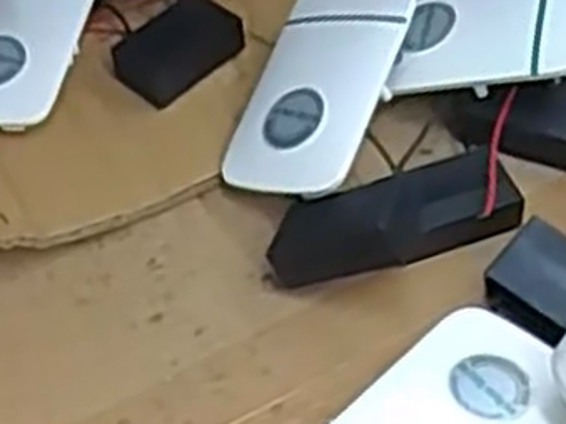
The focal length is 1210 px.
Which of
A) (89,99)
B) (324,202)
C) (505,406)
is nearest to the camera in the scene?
(505,406)

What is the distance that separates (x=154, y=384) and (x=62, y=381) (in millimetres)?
32

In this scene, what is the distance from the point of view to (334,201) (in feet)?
1.417

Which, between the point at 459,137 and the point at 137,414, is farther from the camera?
the point at 459,137

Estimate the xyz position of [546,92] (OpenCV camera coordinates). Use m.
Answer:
(0.102, -0.046, 0.469)

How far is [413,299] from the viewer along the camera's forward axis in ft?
1.424

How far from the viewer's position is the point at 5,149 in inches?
18.49

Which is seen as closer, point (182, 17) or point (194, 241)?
point (194, 241)

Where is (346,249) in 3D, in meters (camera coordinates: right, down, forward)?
(0.022, 0.013, 0.421)

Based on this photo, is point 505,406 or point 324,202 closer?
point 505,406

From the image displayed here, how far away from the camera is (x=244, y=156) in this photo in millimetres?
455

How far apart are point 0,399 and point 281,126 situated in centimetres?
14.0

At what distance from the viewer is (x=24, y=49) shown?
478 millimetres

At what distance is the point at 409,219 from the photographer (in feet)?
1.393

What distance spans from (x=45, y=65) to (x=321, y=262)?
14.0 centimetres

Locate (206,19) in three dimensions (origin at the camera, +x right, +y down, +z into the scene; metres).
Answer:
(-0.032, -0.080, 0.499)

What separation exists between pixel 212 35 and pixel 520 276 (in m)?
0.166

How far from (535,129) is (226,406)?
0.158 metres

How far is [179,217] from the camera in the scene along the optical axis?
1.513 ft

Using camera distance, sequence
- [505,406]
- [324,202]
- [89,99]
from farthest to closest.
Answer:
1. [89,99]
2. [324,202]
3. [505,406]

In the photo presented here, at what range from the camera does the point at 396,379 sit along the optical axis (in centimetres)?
38.8

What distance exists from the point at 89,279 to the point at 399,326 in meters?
0.115

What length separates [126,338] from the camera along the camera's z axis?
429 millimetres
